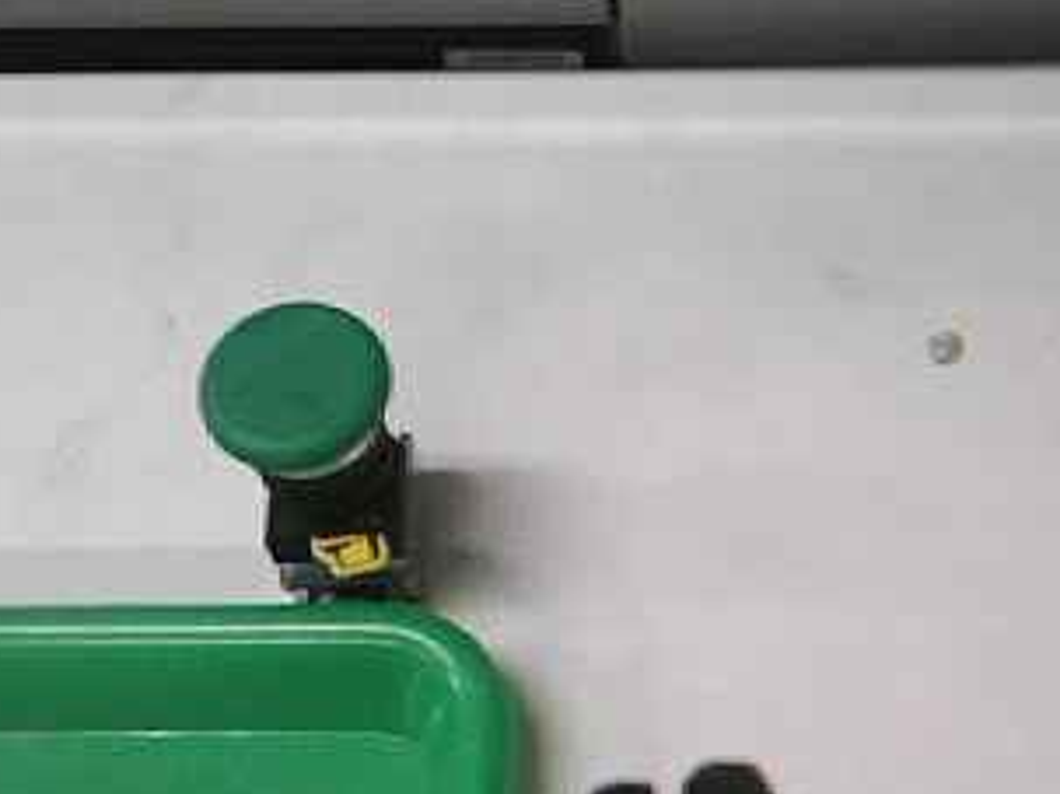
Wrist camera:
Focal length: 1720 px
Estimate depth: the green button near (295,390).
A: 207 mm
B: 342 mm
B: 342 mm
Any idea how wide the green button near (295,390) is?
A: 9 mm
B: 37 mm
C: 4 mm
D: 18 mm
B: 37 mm
